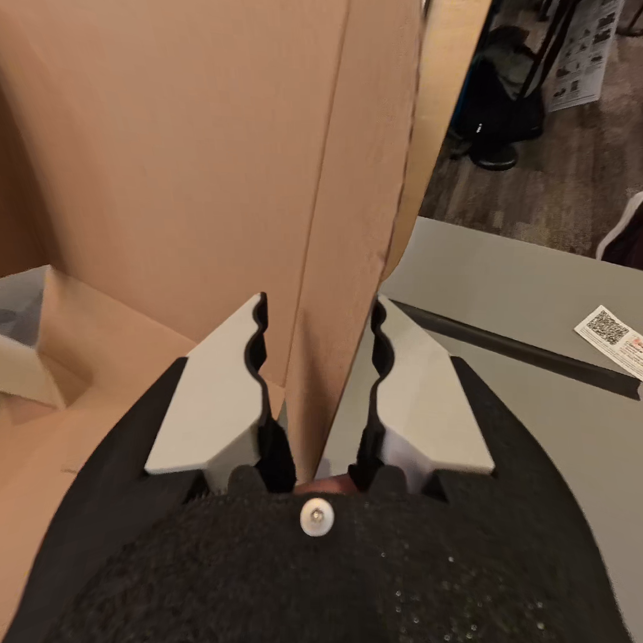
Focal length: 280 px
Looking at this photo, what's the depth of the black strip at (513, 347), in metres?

0.304 metres

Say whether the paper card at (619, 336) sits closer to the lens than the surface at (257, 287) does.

no

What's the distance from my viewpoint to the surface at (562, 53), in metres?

1.452 metres

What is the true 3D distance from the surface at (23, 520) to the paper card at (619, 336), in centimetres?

60.6 centimetres

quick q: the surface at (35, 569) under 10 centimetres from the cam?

yes

